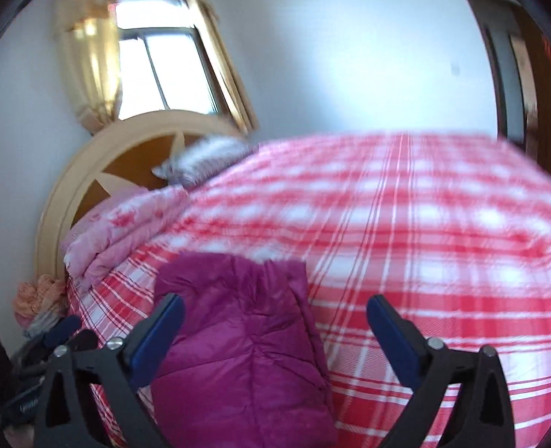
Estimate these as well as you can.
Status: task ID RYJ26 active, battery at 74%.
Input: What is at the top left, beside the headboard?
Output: A window with curtains
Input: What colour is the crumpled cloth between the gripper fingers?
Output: Purple
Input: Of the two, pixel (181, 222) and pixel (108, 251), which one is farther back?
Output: My answer is pixel (181, 222).
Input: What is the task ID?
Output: The task ID is RYJ26.
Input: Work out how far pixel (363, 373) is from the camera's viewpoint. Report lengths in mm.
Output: The camera is 197 millimetres from pixel (363, 373).
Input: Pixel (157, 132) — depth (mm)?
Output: That's 1178 millimetres.
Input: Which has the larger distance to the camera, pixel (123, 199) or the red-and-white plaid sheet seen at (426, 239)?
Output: Pixel (123, 199) is the farther one.
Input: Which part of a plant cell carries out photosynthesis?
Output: The chloroplast
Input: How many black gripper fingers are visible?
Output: There are two black gripper fingers.
